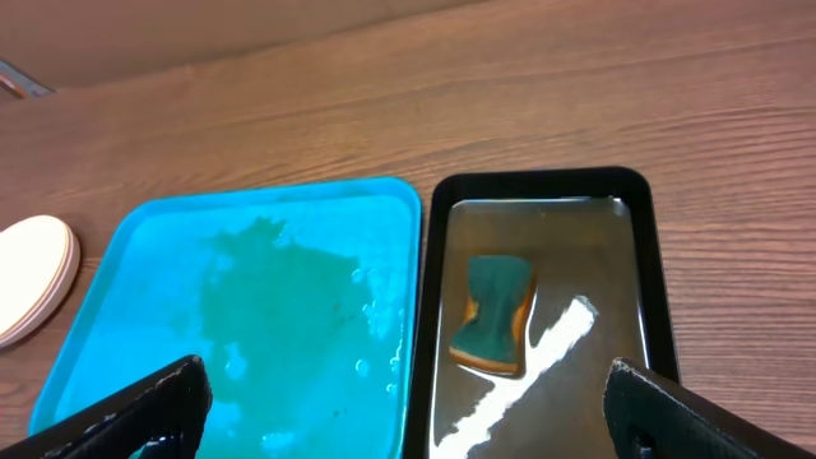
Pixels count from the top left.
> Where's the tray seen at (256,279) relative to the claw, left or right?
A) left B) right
A) left
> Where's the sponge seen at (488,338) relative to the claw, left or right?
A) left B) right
B) right
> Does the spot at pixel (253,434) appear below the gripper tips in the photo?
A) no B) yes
B) yes
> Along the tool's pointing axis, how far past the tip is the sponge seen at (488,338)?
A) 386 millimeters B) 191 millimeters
B) 191 millimeters
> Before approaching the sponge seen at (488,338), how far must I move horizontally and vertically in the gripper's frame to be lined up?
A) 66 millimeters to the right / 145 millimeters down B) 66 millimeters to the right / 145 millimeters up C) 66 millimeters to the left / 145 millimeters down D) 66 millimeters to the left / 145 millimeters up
A) 66 millimeters to the right / 145 millimeters down
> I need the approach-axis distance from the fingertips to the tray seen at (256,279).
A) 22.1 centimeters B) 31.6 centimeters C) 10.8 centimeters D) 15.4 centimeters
B) 31.6 centimeters
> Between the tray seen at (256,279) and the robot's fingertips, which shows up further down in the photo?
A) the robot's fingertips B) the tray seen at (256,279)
A) the robot's fingertips
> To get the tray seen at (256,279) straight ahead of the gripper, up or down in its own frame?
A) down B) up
A) down
